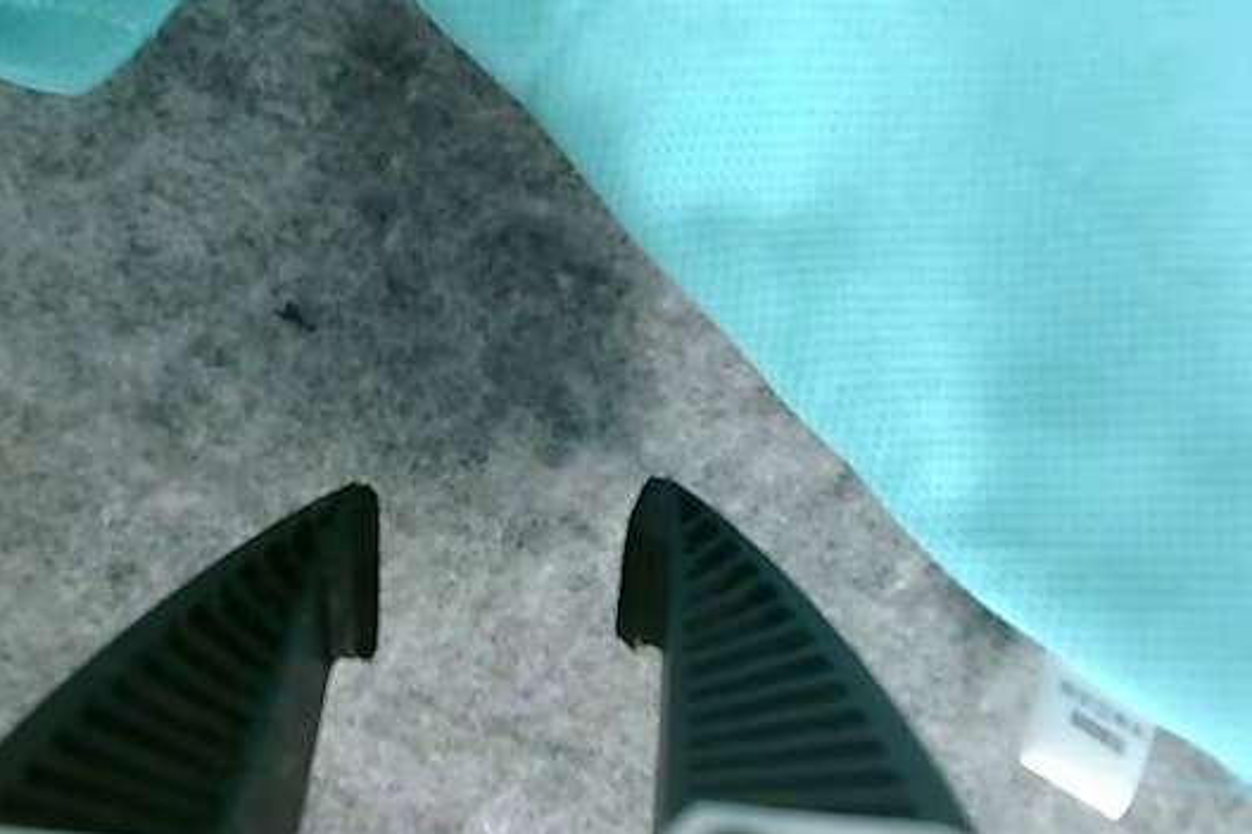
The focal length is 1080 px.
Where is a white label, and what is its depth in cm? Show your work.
Pixel: (1086, 733)
Endpoints: (1031, 708), (1141, 775)
Size in pixels = √((1141 - 1031)² + (775 - 708)²) = 129 px
True size ≈ 1.6 cm
Depth = focal length · true size / size in pixels = 1080 · 1.6 / 129 = 13.4 cm
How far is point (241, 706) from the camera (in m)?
0.092
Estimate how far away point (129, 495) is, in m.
0.138
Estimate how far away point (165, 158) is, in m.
0.138
